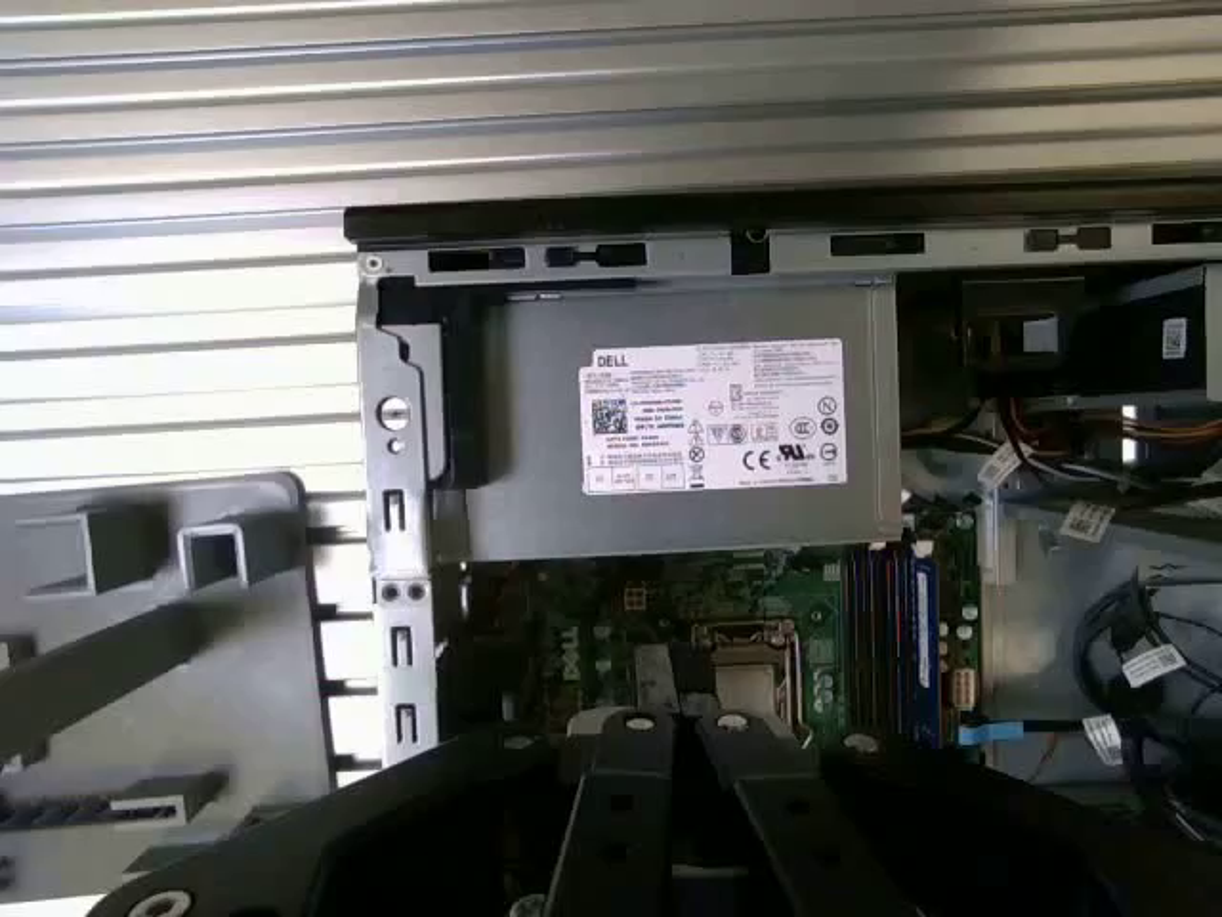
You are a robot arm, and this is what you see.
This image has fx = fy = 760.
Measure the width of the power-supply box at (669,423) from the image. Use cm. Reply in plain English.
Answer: I'd put it at 7.8 centimetres.
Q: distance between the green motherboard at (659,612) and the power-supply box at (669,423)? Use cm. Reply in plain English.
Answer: Roughly 16.9 centimetres.
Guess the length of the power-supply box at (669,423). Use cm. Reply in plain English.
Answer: Looks like 12.0 centimetres.
